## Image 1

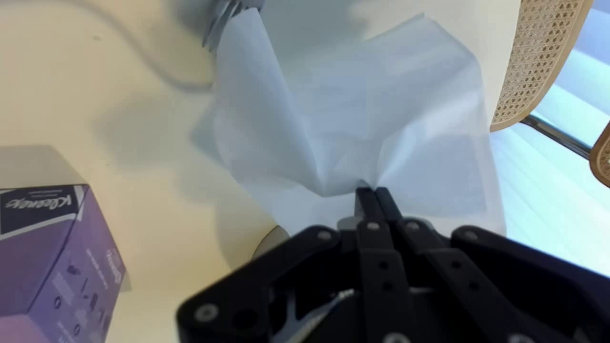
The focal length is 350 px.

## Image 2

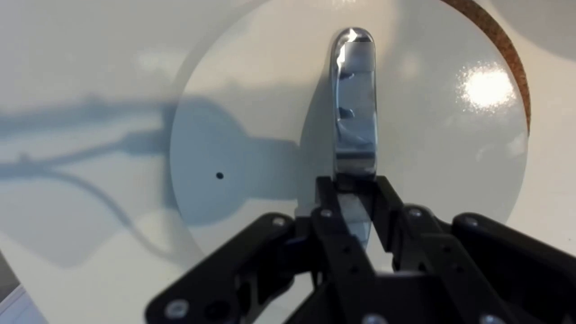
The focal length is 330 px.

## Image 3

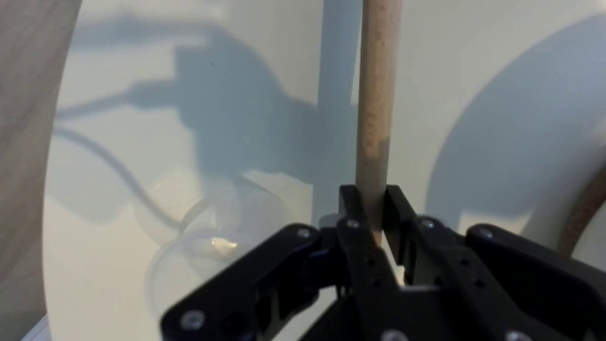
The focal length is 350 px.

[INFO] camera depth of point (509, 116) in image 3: 7.3 inches.
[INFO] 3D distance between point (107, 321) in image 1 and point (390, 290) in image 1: 12.7 inches.
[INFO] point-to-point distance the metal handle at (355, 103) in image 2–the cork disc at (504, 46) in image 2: 3.9 inches.
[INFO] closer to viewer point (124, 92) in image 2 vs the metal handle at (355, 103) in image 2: The metal handle at (355, 103) in image 2.
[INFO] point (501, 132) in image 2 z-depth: 7.7 inches.
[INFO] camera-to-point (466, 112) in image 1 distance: 6.8 inches.
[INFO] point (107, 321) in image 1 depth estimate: 12.4 inches.
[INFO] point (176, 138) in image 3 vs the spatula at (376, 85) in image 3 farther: Point (176, 138) in image 3.
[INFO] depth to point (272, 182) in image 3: 8.2 inches.
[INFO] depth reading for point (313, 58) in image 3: 7.1 inches.
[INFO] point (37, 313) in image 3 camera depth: 48.6 inches.
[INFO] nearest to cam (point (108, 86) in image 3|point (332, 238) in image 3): Point (332, 238) in image 3.
